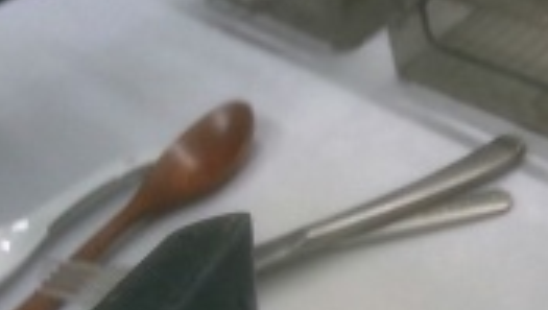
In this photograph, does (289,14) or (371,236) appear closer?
(371,236)

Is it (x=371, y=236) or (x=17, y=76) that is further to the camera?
(x=17, y=76)

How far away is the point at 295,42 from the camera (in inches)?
16.55

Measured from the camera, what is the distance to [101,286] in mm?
308

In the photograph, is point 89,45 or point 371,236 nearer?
point 371,236

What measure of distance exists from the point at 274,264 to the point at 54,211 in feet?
0.40

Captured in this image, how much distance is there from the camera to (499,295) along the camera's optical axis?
0.24m

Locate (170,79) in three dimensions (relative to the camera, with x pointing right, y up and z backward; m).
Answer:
(-0.057, 0.043, -0.424)

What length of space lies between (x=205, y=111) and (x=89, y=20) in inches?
6.28

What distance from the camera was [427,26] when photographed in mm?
319

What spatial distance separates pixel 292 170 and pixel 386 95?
0.07 m

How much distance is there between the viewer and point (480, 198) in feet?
0.92

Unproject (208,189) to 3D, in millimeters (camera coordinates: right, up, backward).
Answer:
(-29, -16, -329)

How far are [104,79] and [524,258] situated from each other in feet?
0.94

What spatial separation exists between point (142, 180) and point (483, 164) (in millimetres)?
168

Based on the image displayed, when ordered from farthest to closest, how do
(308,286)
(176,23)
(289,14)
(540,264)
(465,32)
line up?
(176,23), (289,14), (465,32), (308,286), (540,264)

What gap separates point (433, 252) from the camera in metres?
0.27

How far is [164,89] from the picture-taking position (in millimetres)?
419

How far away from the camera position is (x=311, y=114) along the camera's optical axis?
362mm

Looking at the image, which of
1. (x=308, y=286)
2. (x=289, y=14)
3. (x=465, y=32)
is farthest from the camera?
(x=289, y=14)

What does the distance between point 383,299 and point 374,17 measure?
19.4 cm

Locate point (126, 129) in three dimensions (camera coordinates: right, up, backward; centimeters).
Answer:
(-7.7, 1.3, -39.7)

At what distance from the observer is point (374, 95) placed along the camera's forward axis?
35.9cm
